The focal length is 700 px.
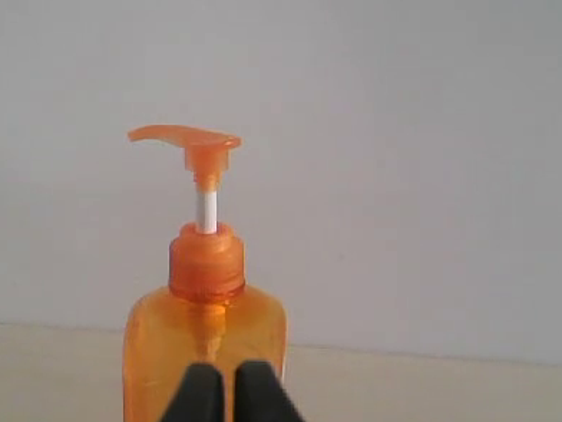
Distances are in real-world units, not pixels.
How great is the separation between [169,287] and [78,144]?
38.7cm

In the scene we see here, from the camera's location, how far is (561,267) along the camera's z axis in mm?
656

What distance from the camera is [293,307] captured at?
27.59 inches

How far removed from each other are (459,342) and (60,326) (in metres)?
0.408

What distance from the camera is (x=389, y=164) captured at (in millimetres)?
641

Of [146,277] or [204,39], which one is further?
[146,277]

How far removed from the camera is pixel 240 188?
0.665m

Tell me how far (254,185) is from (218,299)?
13.79 inches

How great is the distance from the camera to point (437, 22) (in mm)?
596

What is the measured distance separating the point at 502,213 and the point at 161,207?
1.032ft

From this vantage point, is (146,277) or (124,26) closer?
(124,26)

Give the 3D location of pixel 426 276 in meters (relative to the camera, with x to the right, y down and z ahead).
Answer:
(0.136, 0.061, 0.674)

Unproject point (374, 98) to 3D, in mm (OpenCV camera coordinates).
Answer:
(81, -98, 622)

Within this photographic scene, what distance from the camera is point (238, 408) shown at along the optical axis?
0.101 metres

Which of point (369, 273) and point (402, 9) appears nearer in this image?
point (402, 9)

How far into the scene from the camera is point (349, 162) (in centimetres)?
64.5

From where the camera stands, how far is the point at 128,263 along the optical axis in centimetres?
70.6

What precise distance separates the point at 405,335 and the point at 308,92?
0.254 metres

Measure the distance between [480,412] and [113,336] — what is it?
362 mm

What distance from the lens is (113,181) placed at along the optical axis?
677mm

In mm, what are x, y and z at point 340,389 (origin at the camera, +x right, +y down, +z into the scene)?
(54, 162, 642)
